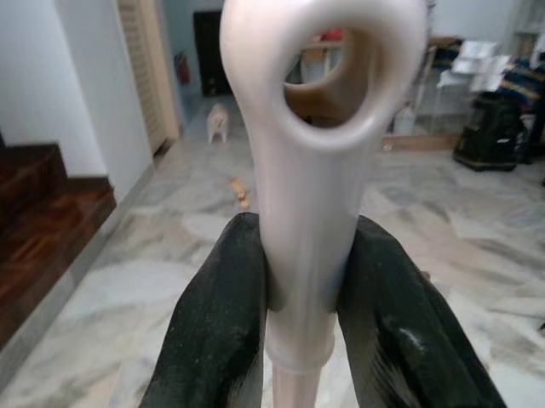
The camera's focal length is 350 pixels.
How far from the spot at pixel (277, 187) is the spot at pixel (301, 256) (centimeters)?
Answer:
Somewhere around 1.6 centimeters.
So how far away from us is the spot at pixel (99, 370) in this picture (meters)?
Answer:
Close to 0.981 meters.
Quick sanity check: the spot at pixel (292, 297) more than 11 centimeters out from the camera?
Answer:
No.
